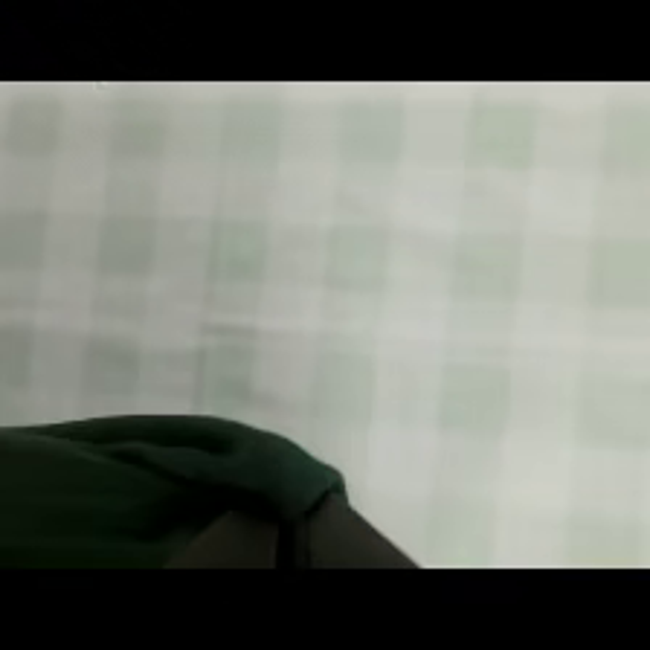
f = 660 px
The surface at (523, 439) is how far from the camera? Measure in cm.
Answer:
39.5 centimetres
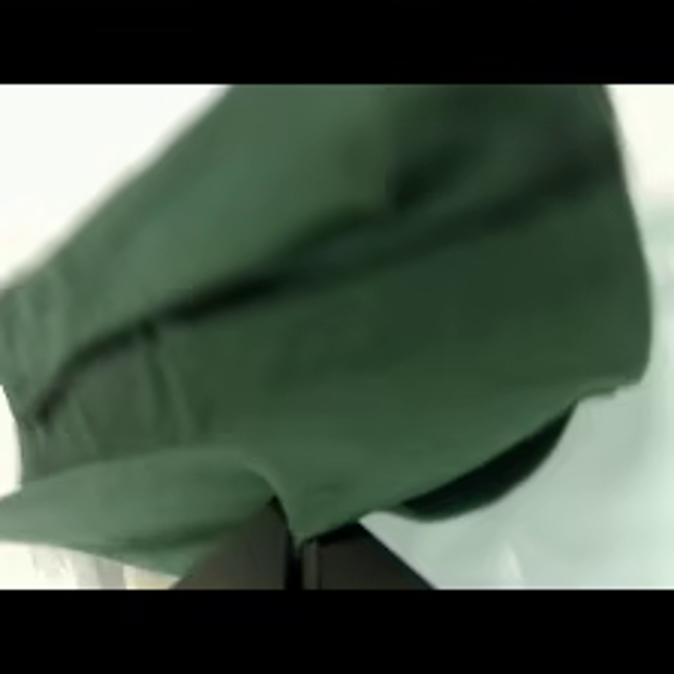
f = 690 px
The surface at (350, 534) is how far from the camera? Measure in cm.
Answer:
16.0 centimetres
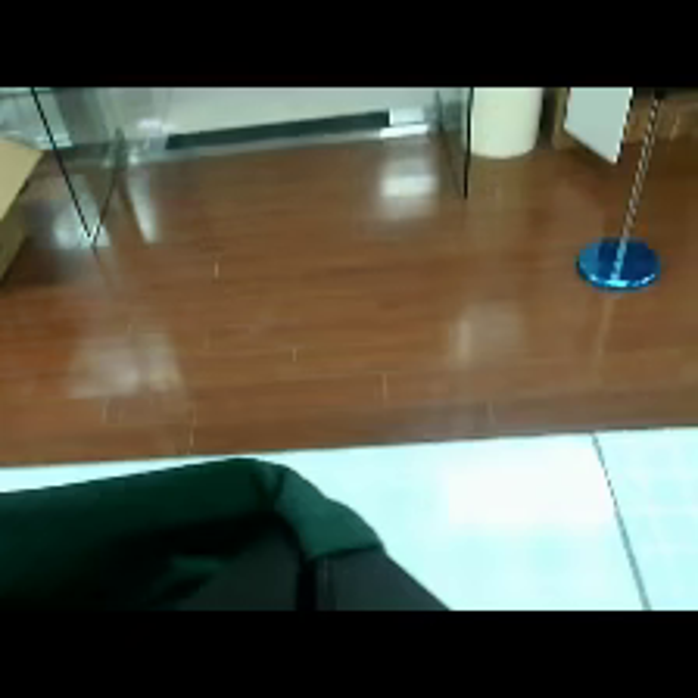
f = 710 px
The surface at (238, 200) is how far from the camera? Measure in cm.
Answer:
147.6 centimetres
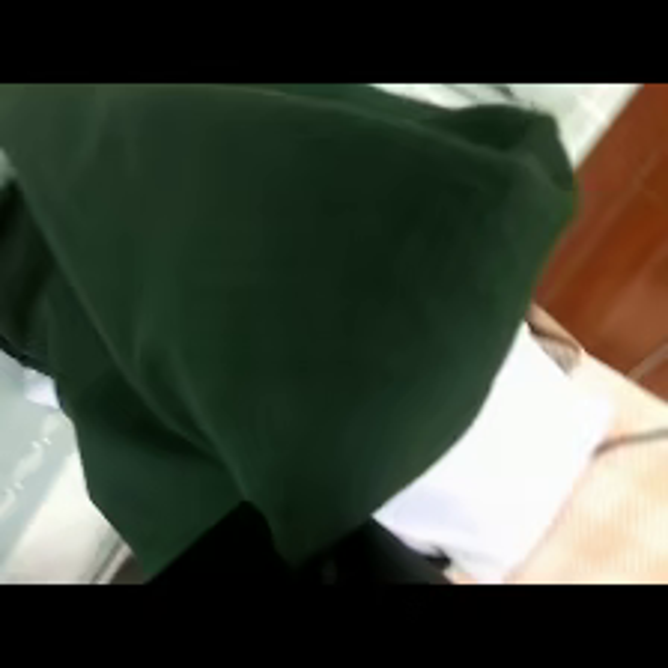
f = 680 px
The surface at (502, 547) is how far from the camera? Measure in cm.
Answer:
50.5 centimetres
